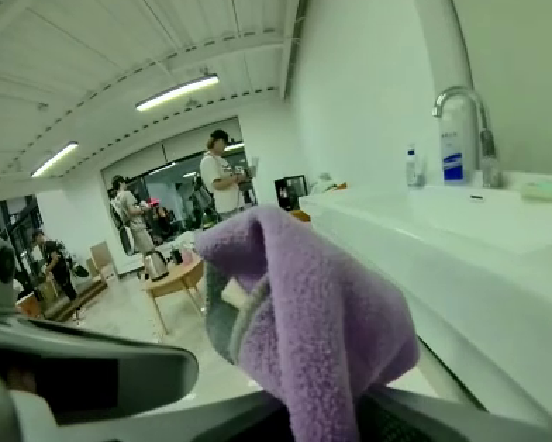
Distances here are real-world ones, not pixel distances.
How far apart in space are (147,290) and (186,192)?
346.2cm

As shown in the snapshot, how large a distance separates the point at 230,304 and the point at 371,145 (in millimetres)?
1298

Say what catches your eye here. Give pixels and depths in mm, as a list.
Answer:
- purple cloth [306, 323]: 64 mm

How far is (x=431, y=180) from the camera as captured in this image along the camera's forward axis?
2.110 ft

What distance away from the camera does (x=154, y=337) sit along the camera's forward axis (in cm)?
169.0

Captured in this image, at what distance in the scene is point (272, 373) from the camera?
0.07 metres

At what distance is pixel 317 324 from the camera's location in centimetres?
6.3

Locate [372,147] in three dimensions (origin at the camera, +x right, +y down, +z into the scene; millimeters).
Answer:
(530, -452, 1167)

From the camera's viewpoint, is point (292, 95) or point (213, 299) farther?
point (292, 95)

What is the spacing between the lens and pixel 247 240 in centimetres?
11.0

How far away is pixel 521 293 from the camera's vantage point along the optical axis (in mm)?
43

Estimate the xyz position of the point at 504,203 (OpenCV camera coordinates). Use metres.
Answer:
(0.444, -0.069, 0.283)

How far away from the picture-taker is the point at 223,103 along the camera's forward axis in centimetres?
426.0

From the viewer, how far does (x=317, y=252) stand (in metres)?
0.08

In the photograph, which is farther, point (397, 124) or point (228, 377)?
point (228, 377)

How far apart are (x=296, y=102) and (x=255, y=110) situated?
1.13m

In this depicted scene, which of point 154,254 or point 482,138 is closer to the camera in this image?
point 482,138

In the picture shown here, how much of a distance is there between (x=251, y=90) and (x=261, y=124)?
2.269 ft
